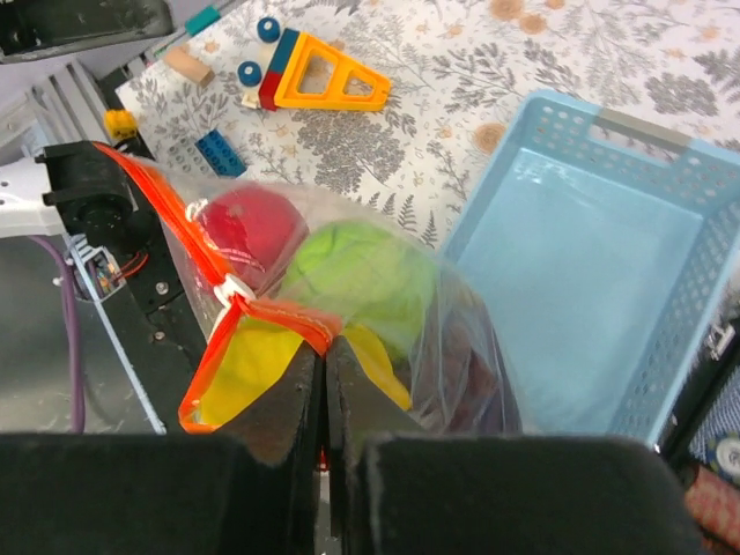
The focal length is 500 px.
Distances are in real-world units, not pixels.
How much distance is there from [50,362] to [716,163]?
0.705m

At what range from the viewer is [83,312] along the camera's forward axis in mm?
563

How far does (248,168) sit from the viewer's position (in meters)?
0.596

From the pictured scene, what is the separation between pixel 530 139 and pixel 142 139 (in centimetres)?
47.2

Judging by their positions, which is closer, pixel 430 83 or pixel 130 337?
pixel 130 337

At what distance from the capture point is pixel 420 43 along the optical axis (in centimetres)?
62.0

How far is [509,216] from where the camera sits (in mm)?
540

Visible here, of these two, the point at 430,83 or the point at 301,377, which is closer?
the point at 301,377

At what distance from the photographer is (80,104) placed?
2.156 feet

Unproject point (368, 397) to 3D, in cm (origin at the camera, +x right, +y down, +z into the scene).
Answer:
(0.0, 2.2, 9.4)

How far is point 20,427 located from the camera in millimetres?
530

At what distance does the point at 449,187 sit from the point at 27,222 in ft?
1.394

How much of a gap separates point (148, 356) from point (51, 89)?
432 mm

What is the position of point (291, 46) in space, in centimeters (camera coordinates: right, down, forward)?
(-9.3, -27.4, 58.8)

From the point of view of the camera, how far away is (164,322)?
1.787 feet

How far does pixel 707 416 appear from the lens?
1.425ft

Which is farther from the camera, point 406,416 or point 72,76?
point 72,76
